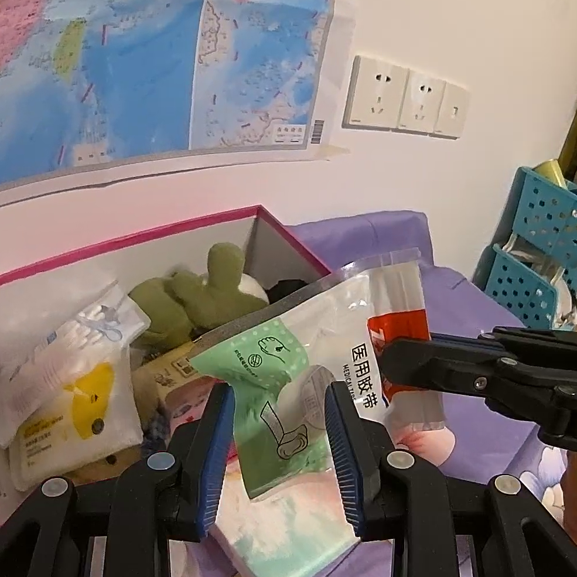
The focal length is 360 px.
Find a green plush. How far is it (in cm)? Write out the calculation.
Position in the image: (215, 301)
Endpoints: (181, 303), (242, 274)
Size in the image = sqrt((242 - 181)**2 + (303 - 274)**2) = 68 px
Real size ~ 4.9 cm
Depth = focal length * real size / size in the image = 360 * 4.9 / 68 = 25.9 cm
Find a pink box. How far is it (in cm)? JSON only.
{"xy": [3, 314], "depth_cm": 20.9}
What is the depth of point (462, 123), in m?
0.450
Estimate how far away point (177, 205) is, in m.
0.319
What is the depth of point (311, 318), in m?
0.099
